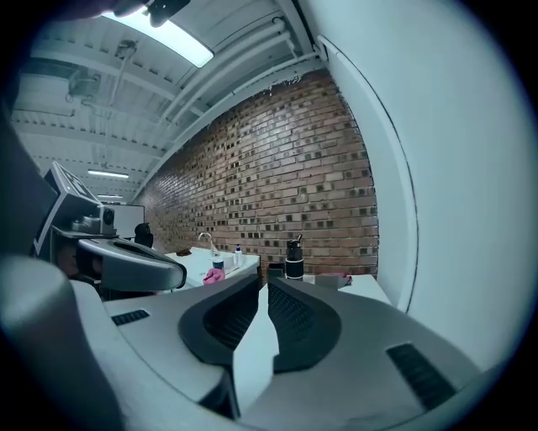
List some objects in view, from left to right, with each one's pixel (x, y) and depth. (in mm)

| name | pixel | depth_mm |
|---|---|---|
| pink cloth | [214, 274] | 650 |
| dark blue cup | [218, 263] | 764 |
| white bottle | [239, 258] | 935 |
| black bottle | [294, 262] | 599 |

